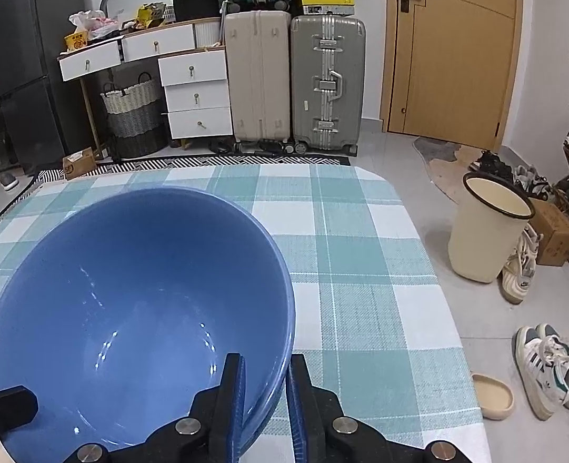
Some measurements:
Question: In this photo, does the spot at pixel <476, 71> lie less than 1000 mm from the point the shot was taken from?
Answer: No

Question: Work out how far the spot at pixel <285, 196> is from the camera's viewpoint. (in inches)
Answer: 19.4 in or so.

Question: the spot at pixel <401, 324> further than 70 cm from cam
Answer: No

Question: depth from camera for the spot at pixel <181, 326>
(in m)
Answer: About 0.201 m.

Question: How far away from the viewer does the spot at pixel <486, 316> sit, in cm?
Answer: 93.2 cm.

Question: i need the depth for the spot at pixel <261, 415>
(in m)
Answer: It's roughly 0.102 m from the lens.

